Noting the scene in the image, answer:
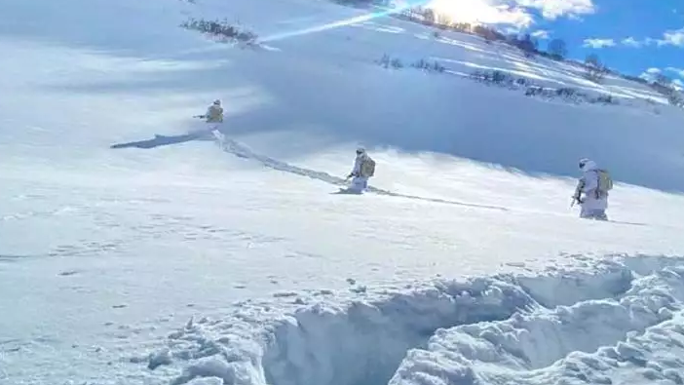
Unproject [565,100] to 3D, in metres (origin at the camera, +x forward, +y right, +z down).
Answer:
(31.68, 12.12, -4.97)

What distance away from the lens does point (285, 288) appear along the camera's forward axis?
14.0ft

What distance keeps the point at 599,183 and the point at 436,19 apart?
156 feet

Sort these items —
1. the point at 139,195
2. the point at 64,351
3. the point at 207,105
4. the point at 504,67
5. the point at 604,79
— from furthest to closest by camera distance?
the point at 604,79 → the point at 504,67 → the point at 207,105 → the point at 139,195 → the point at 64,351

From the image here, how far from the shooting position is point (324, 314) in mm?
3874

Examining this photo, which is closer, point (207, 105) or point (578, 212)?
point (578, 212)

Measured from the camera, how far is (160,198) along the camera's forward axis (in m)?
8.01

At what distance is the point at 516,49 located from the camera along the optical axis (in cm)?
5282

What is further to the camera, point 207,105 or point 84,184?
point 207,105

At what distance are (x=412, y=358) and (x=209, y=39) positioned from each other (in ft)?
87.0

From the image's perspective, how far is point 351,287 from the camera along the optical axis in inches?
172

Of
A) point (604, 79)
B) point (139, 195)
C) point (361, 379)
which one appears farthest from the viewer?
point (604, 79)

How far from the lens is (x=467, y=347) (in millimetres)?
3540

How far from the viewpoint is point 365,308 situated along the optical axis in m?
4.03

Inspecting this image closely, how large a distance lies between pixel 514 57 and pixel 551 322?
4573 centimetres

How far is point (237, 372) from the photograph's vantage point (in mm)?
2972

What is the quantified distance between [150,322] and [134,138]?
500 inches

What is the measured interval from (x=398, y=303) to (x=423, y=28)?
154 feet

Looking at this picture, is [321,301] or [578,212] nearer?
[321,301]

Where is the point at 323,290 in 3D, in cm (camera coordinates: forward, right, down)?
(423, -12, 67)

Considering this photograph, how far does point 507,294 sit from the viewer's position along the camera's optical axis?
14.7 ft

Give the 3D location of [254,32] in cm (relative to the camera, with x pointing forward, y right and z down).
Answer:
(3207, -452, -842)

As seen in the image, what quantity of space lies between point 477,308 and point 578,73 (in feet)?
156
